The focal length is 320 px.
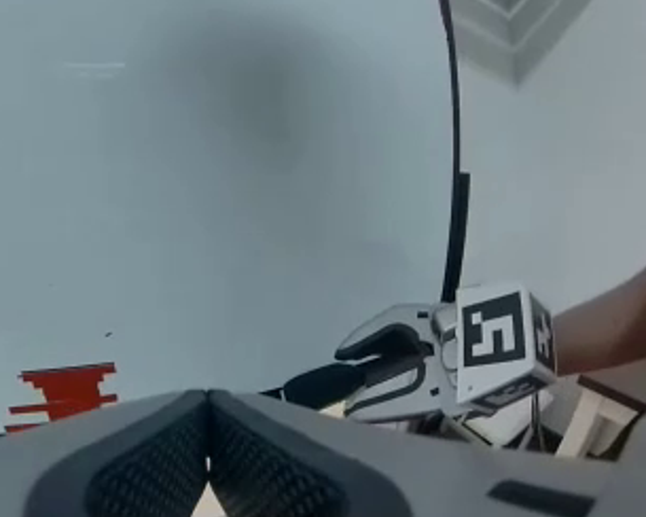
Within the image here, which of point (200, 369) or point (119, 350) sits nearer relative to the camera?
point (119, 350)

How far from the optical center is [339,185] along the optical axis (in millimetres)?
434

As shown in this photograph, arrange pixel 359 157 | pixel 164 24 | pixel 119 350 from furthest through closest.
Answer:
pixel 359 157 → pixel 119 350 → pixel 164 24

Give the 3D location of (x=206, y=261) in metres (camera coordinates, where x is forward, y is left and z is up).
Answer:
(0.338, 0.126, -0.004)

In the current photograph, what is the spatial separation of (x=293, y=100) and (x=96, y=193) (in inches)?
9.94

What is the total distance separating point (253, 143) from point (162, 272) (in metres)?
0.178

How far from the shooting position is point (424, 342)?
1.059 ft

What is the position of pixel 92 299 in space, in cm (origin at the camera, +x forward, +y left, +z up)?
(26.6, 22.9, -4.7)

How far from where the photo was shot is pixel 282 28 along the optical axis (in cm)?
33.7

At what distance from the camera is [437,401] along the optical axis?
28.9cm

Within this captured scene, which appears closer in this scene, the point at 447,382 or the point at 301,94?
the point at 447,382

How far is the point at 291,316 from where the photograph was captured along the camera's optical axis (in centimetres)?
43.2

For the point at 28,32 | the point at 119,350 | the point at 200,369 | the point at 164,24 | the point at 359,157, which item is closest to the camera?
the point at 28,32

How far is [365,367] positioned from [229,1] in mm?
431

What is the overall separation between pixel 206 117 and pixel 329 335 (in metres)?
0.345

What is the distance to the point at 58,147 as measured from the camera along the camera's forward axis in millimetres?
214

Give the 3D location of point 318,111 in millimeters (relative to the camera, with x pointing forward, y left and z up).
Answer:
(390, -3, 184)

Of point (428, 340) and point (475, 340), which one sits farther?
point (428, 340)

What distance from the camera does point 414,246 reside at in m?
0.562

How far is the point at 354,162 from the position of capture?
44.3 cm

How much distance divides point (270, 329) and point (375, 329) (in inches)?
5.38

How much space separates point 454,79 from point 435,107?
8.9 centimetres

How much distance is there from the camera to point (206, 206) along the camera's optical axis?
1.063 feet
